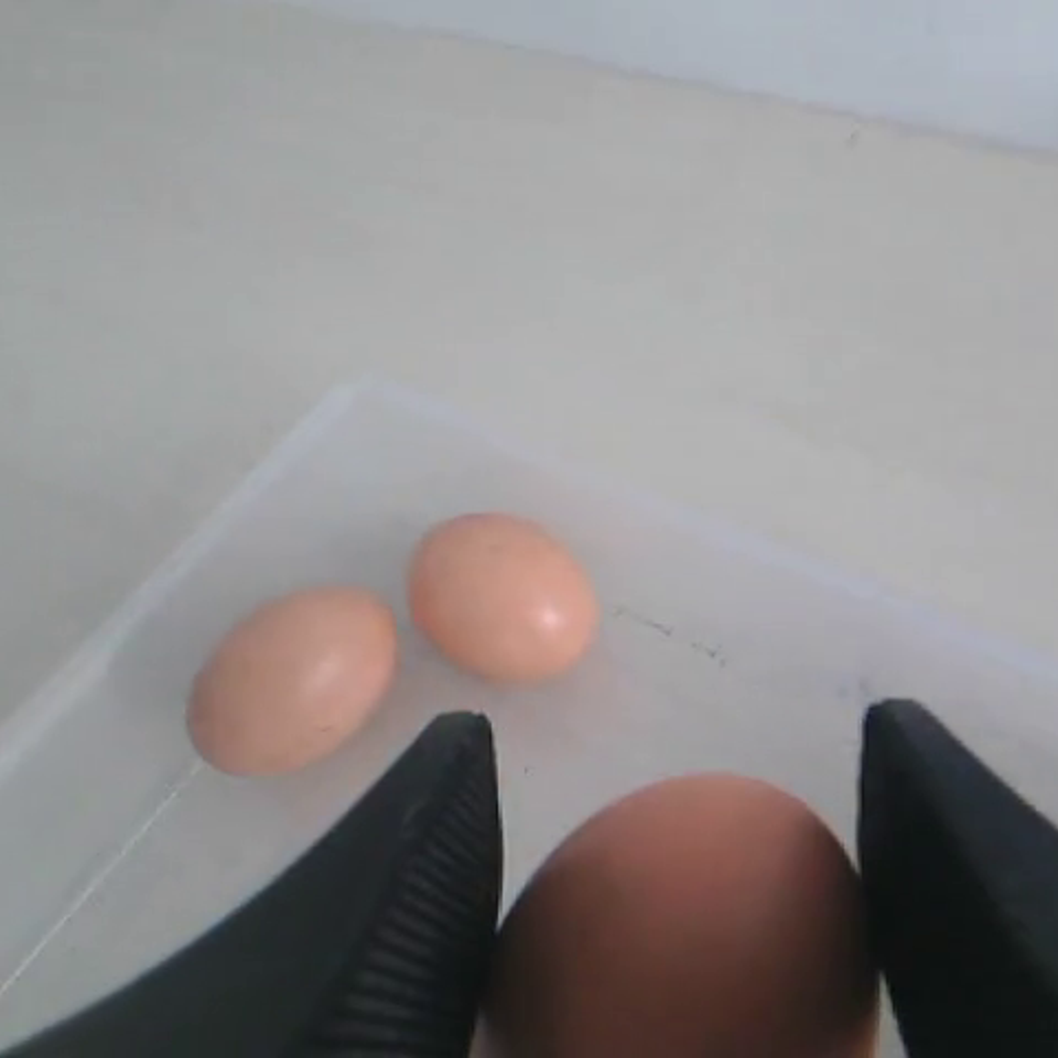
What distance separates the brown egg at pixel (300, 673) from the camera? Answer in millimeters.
279 mm
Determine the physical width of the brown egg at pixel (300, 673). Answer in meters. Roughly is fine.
0.04 m
